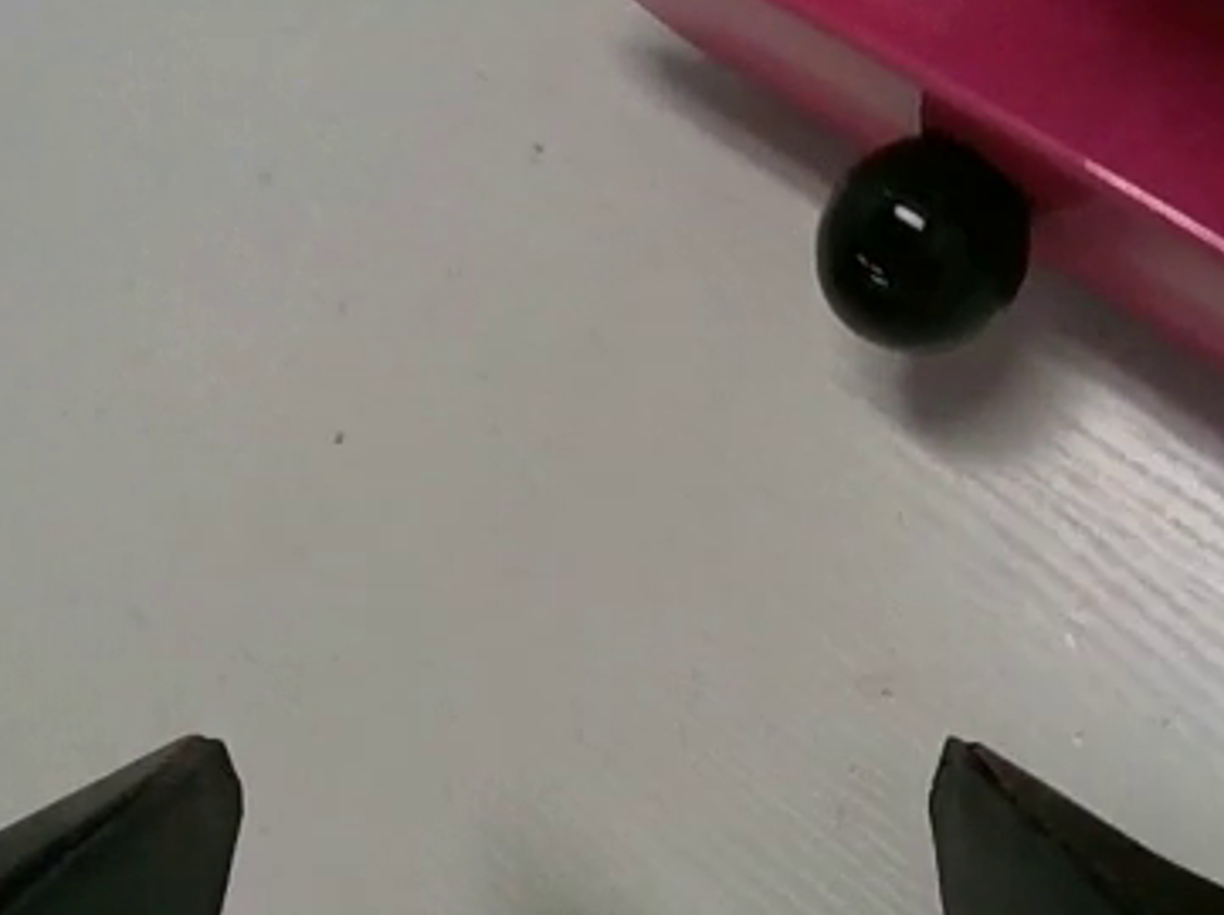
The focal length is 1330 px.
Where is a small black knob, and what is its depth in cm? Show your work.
Pixel: (927, 232)
Edge pixels: (845, 322), (996, 171)
Span in pixels = √((996 − 845)² + (322 − 171)²) = 214 px
Physical span ≈ 2.9 cm
Distance from the camera = focal length × physical span / span in pixels = 1330 × 2.9 / 214 = 18.0 cm
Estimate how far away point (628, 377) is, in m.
0.249
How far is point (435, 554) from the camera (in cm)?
26.3
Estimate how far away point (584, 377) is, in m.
0.254
